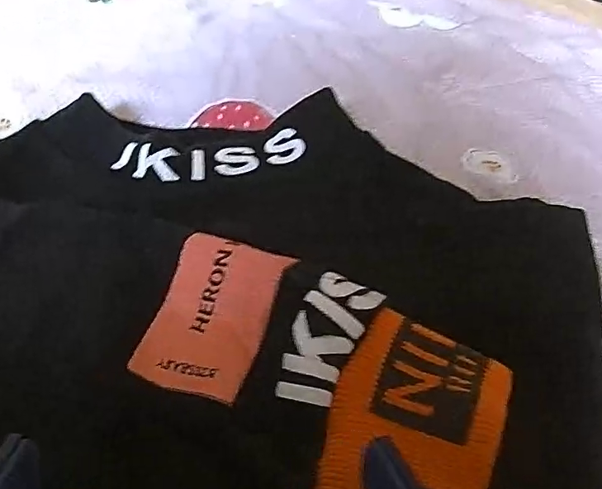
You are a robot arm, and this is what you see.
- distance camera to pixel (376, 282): 7.5 in
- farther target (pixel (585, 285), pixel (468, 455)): Pixel (585, 285)
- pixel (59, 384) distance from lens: 5.9 in
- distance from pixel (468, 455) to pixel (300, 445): 2.0 in
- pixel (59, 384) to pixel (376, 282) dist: 4.8 in
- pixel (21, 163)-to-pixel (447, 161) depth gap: 2.0 in
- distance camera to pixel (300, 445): 5.4 in
